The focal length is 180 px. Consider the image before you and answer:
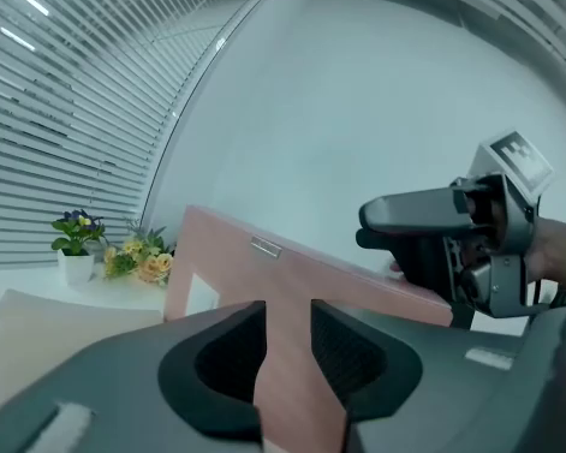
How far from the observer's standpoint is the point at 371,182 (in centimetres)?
61.5

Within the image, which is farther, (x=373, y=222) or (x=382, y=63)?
(x=382, y=63)

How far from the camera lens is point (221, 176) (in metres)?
0.750

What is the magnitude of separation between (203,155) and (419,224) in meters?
0.689

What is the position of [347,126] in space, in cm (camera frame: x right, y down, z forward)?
(25.7, -39.9, 63.3)

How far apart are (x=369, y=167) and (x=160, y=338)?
2.367ft

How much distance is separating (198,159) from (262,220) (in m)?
0.330

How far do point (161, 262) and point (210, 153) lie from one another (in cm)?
44.8

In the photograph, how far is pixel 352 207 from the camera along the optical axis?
0.633m

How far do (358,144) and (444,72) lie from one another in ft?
2.229

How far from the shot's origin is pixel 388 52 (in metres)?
0.576

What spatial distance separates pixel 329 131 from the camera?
65.0 cm

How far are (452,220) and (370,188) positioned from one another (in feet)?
1.907

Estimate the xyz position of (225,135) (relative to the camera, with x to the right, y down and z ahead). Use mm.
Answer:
(-243, -371, 678)

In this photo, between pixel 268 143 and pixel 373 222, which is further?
pixel 268 143

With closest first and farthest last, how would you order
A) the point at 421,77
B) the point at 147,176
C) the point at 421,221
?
the point at 421,221 < the point at 147,176 < the point at 421,77

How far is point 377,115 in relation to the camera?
0.603 metres

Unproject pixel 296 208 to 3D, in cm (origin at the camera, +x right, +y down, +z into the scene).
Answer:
(5.0, -6.8, 68.0)

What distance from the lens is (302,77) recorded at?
2.211 feet

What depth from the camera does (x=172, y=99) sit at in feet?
1.467

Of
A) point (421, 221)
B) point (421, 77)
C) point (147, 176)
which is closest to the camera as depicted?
point (421, 221)

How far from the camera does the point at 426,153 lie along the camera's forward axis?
1.833 ft

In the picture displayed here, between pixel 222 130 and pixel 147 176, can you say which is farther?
pixel 222 130
